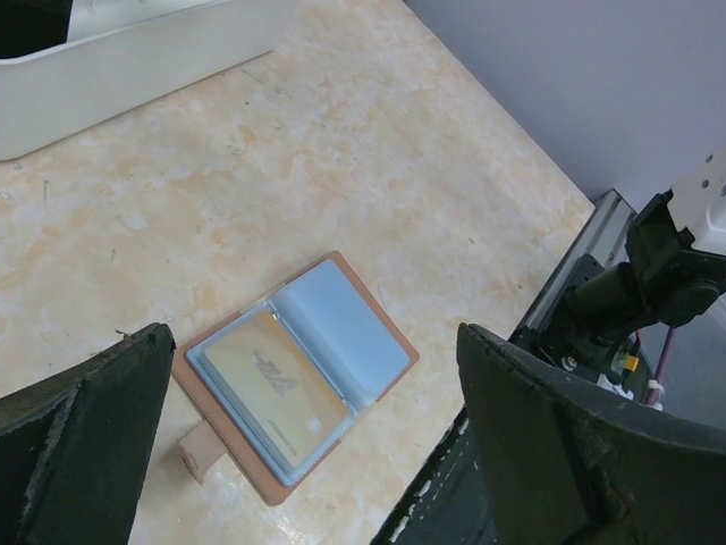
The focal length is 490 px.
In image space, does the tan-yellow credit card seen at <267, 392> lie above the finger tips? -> no
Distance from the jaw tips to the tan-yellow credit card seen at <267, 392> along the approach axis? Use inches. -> 2.1
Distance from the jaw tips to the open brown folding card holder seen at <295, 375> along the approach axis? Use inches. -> 2.6
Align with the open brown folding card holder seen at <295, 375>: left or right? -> left
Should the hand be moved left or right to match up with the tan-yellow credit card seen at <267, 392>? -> left
